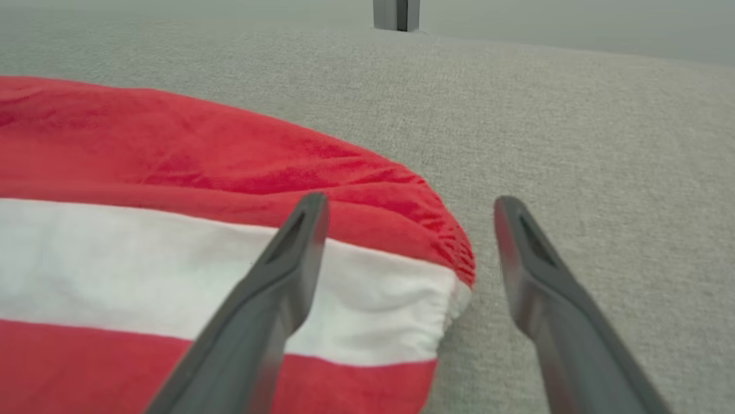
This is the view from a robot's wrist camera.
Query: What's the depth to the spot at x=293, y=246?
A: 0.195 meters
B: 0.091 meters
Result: B: 0.091 meters
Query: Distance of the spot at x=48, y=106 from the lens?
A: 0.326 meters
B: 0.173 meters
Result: B: 0.173 meters
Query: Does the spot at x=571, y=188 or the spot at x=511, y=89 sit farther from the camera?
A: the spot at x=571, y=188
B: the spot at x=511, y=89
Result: B: the spot at x=511, y=89
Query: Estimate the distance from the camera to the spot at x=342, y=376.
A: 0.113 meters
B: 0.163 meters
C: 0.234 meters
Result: A: 0.113 meters
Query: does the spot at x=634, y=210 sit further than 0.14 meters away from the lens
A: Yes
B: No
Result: A: Yes
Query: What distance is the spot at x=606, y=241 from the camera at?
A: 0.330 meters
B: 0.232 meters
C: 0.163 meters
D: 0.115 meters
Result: C: 0.163 meters
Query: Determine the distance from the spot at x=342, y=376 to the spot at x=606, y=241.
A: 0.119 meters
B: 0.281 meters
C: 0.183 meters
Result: A: 0.119 meters
